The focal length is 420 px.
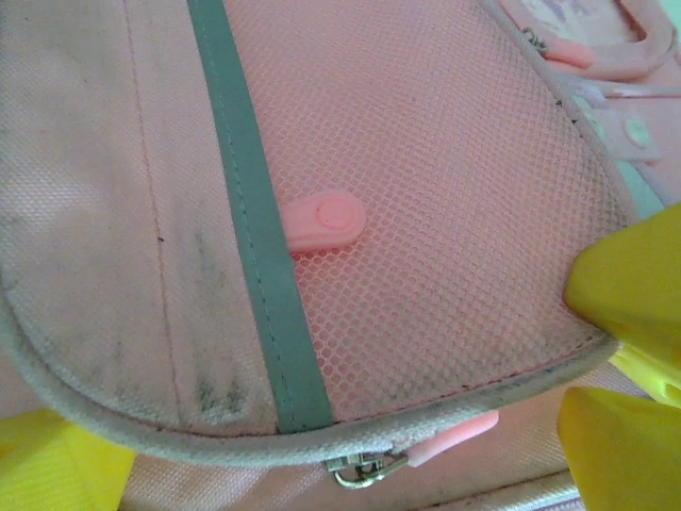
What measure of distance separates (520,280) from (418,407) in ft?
0.127

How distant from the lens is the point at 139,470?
0.102 meters

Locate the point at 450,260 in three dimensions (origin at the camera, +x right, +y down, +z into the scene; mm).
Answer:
(25, 2, 96)

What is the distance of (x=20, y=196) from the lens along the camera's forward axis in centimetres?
8.6

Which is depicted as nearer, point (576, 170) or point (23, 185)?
point (23, 185)

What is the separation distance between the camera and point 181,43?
0.364ft

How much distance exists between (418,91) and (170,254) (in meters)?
0.081

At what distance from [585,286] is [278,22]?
10.9cm

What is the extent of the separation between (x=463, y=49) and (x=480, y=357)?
96mm

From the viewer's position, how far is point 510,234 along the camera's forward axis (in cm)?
10.1

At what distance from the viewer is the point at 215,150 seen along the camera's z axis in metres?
0.098

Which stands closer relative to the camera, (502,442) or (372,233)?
(372,233)

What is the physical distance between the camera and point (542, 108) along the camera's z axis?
12.1 centimetres

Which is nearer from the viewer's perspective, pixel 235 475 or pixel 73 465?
pixel 73 465

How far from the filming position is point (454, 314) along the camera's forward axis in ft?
0.297

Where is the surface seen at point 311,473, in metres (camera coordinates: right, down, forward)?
(-0.008, 0.060, 0.112)

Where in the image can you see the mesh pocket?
[426,181]

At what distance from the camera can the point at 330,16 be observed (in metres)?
0.128
